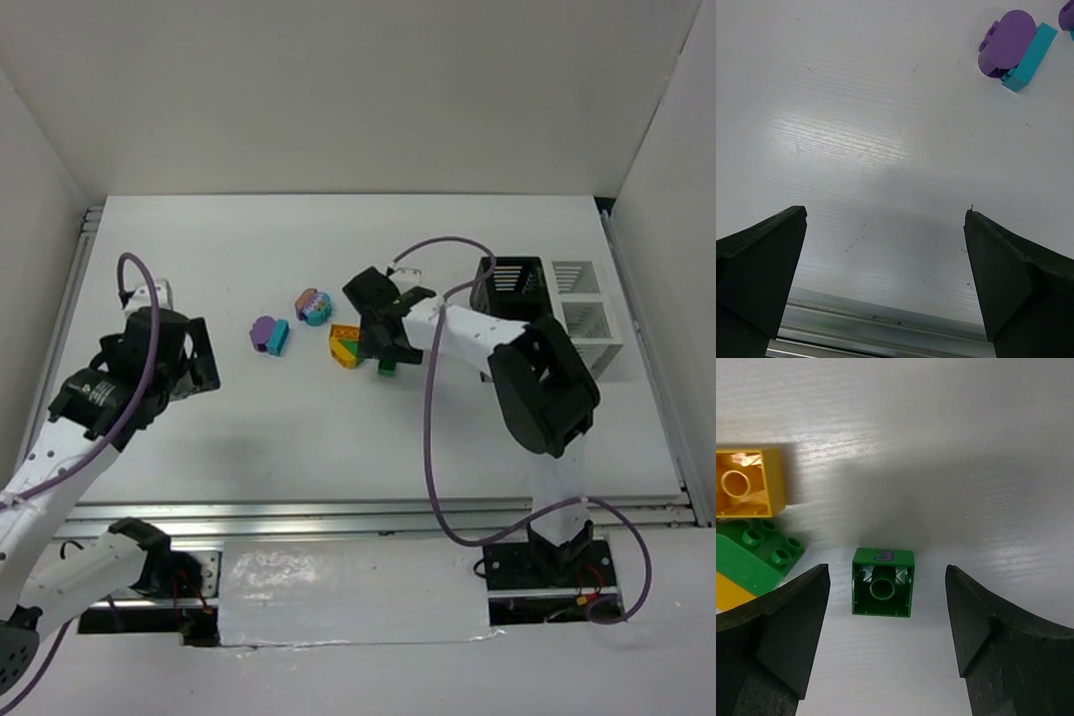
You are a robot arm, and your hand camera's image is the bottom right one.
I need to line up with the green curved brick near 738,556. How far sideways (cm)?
6.9 centimeters to the left to line up with the green curved brick near 738,556.
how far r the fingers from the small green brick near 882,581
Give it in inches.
approx 0.3 inches
